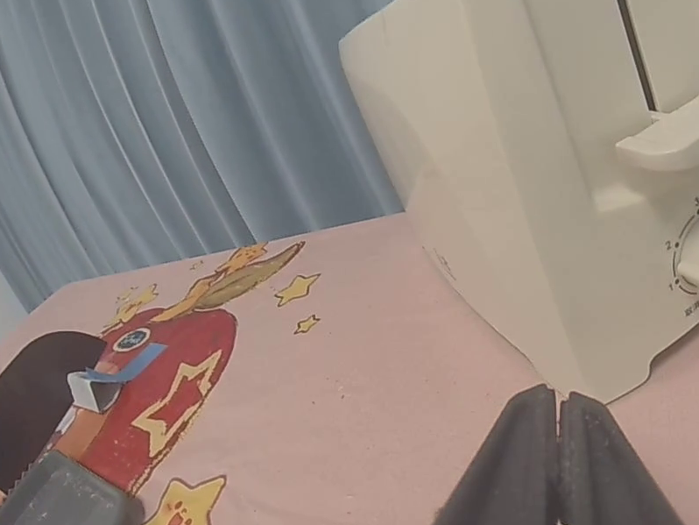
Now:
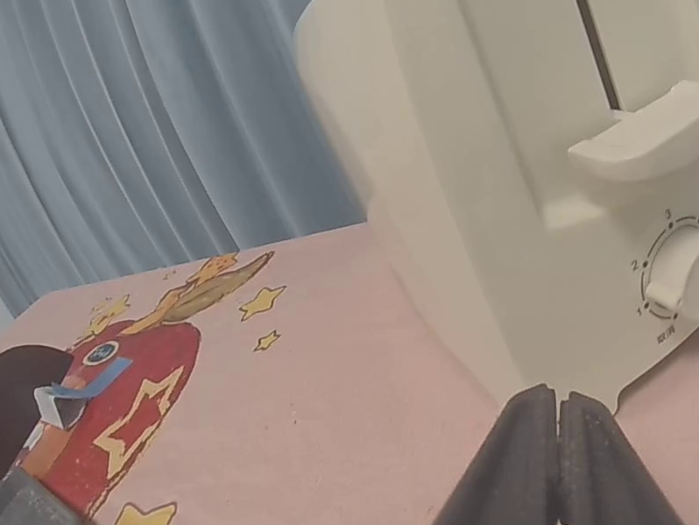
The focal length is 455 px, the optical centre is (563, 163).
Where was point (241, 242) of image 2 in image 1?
[260, 234]
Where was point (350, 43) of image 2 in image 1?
[427, 49]
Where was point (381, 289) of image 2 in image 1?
[417, 275]
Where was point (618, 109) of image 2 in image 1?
[655, 110]
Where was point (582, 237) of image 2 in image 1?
[625, 219]
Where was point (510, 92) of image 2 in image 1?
[569, 95]
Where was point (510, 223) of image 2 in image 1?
[567, 207]
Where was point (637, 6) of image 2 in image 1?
[672, 21]
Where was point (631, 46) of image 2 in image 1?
[668, 55]
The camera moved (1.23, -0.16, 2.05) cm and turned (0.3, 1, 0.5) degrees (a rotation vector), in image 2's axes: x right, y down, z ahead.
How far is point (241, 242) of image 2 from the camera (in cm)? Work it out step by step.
In image 1: (260, 234)
Lens distortion: too large to triangulate
Estimated depth ≈ 100.3 cm
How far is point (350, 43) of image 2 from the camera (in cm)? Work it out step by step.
In image 1: (427, 49)
Lens distortion: too large to triangulate
Estimated depth ≈ 11.2 cm
